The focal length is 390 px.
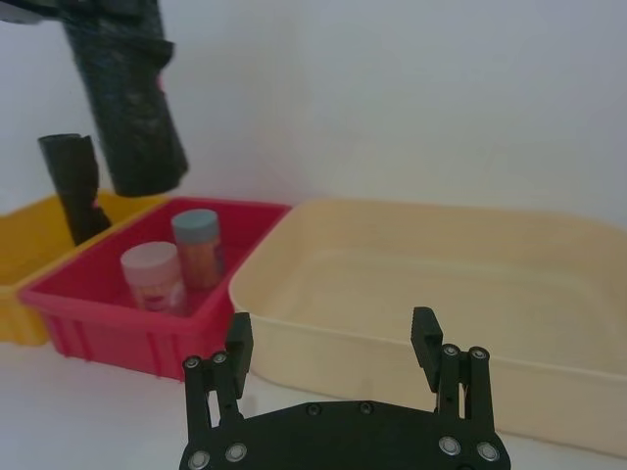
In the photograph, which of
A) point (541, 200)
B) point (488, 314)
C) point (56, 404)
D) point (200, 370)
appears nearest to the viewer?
point (200, 370)

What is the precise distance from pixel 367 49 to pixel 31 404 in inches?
17.76

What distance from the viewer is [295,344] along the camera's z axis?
0.276 meters

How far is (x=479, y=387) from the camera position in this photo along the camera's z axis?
0.131 meters

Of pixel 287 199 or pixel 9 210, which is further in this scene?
pixel 9 210

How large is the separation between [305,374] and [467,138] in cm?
30.4

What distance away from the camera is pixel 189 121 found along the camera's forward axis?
0.499m

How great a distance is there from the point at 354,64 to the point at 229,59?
14.7 cm

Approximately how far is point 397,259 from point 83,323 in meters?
0.345

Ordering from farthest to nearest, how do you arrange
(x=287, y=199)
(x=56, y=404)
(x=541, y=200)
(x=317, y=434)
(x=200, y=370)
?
(x=287, y=199)
(x=541, y=200)
(x=56, y=404)
(x=200, y=370)
(x=317, y=434)

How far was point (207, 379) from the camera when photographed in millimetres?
142

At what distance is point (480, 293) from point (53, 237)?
0.565 metres

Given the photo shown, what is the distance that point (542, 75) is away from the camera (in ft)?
1.249

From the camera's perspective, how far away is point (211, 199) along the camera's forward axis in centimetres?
51.9

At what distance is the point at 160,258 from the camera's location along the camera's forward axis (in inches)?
13.68

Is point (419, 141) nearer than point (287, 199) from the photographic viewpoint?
Yes

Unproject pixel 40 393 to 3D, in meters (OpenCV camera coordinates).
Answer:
(-0.228, 0.133, 0.319)

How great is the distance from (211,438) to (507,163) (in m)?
0.423

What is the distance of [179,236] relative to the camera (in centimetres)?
41.2

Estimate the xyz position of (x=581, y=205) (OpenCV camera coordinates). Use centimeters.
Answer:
(29.6, -3.2, 42.3)

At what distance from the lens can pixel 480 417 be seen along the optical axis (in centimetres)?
12.0

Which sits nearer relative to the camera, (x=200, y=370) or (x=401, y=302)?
(x=200, y=370)

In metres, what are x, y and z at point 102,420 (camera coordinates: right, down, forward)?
(-0.163, 0.144, 0.295)
